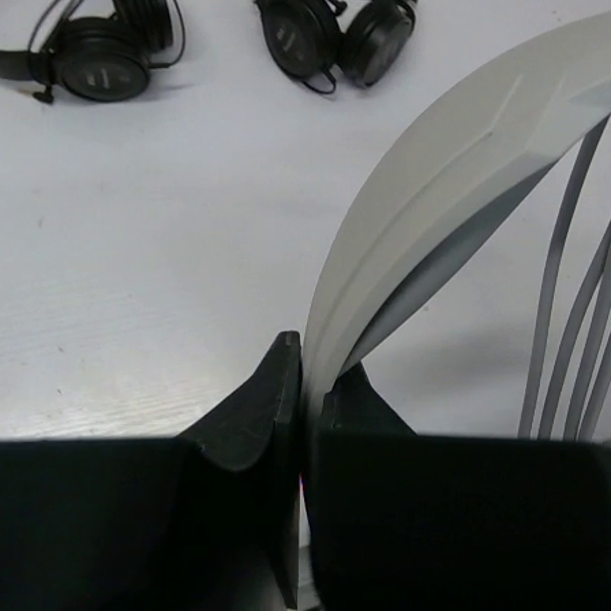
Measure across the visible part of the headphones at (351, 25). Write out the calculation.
True size ≈ 12.7 cm
Opposite edges: (262, 25), (413, 25)
Apparent size = 413 − 262 = 151 px
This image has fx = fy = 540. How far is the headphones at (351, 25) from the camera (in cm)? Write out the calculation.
Distance = focal length × true size ÷ apparent size = 540 × 12.7 ÷ 151 = 45.4 cm
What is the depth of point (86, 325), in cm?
38.0
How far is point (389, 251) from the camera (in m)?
0.091
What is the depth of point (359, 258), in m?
0.096
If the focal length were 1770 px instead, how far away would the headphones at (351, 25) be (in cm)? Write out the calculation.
Distance = focal length × true size ÷ apparent size = 1770 × 12.7 ÷ 151 = 148.9 cm
